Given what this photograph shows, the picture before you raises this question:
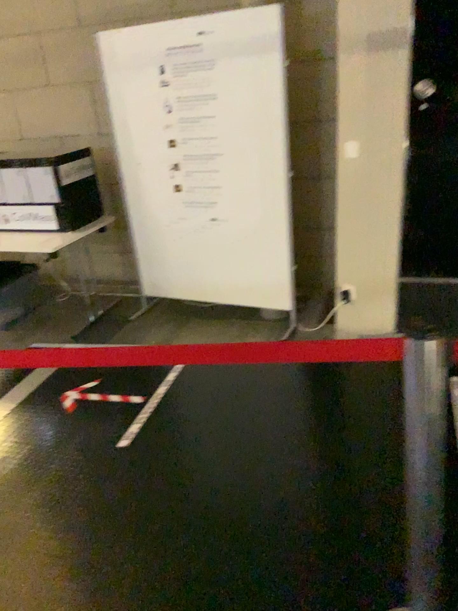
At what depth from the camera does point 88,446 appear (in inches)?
94.2

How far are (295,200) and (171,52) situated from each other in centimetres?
139

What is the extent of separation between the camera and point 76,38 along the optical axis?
382 cm

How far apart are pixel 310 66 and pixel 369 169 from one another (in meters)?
1.10

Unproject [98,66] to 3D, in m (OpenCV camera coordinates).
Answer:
(-0.93, -1.66, 3.60)

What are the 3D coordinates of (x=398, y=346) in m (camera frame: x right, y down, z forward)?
(0.33, 0.09, 0.97)

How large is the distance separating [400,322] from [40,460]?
205 centimetres

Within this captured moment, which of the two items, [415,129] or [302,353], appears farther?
[415,129]

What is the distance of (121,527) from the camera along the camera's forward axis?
1.90 meters

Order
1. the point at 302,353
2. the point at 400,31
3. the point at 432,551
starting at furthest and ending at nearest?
the point at 400,31, the point at 432,551, the point at 302,353

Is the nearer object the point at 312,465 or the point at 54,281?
the point at 312,465

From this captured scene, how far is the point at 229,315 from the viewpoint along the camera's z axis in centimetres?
366

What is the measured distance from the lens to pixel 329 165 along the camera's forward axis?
2732mm

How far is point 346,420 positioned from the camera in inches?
89.5

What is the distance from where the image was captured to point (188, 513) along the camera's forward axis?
1926 mm

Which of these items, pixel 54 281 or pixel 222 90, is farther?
pixel 54 281

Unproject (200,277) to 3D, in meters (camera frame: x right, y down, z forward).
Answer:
(-0.20, -0.16, 3.57)

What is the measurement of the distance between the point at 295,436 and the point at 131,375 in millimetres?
1131

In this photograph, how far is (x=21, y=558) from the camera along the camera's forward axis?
182cm

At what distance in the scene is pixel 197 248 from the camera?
3475 mm

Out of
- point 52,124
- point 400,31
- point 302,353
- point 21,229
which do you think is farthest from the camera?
point 52,124

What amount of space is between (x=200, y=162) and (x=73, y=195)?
1151mm

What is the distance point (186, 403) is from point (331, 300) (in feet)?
3.45
